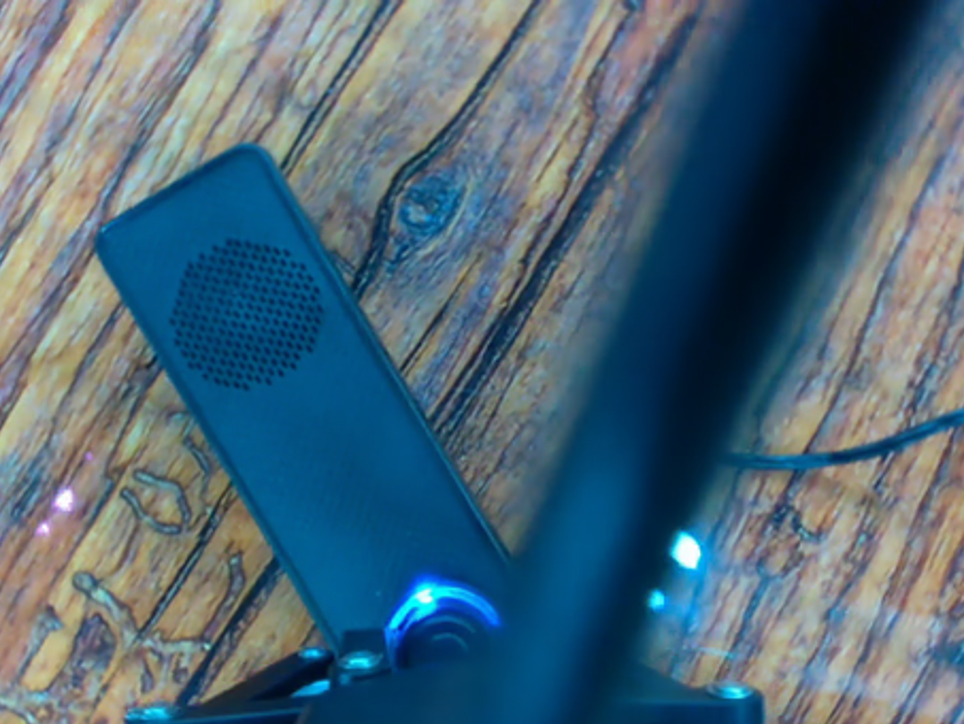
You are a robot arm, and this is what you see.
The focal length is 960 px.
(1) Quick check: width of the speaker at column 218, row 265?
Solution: A gripper closing on the speaker at column 218, row 265 needs an opening of about 2.3 inches.
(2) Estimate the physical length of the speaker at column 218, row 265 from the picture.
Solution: The longest visible dimension of the speaker at column 218, row 265 is 5.4 inches.
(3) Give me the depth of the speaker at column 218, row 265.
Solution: The distance from the camera to the speaker at column 218, row 265 is 11.1 inches.
